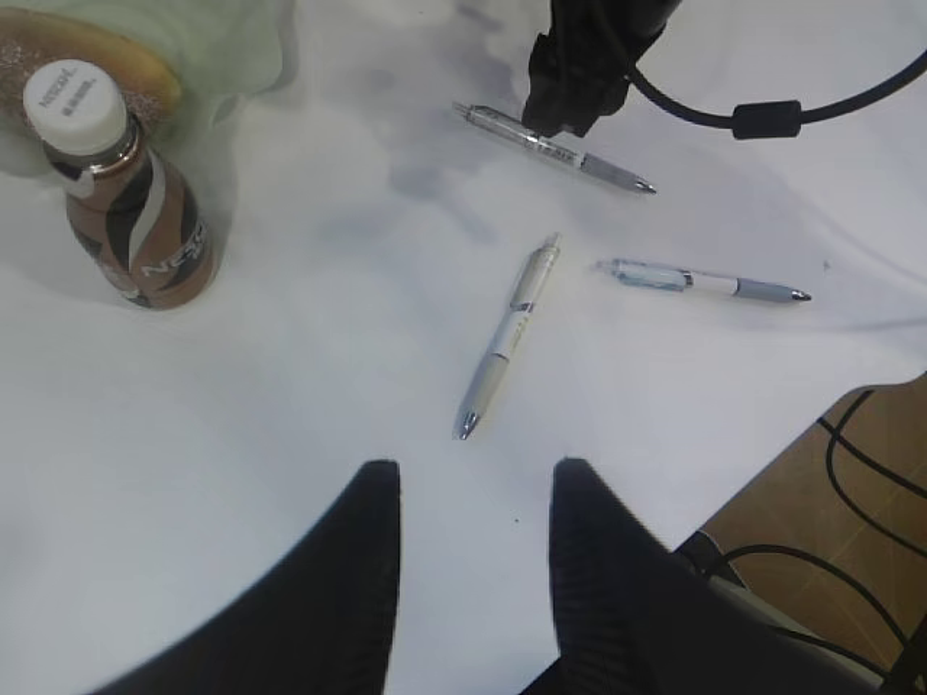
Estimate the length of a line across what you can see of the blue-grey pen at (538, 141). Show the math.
Actual size ≈ 14.7 cm
Endpoints: (454, 103), (650, 193)
Apparent size = sqrt((650 - 454)^2 + (193 - 103)^2) = 216 px
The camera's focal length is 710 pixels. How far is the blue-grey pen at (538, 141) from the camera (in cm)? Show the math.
Distance = focal length * actual size / apparent size = 710 * 14.7 / 216 = 48.3 cm
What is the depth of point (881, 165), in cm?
53.6
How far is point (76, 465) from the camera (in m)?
0.38
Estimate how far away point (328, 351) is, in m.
0.42
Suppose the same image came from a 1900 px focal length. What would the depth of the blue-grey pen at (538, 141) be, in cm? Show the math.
Distance = focal length * actual size / apparent size = 1900 * 14.7 / 216 = 129.3 cm
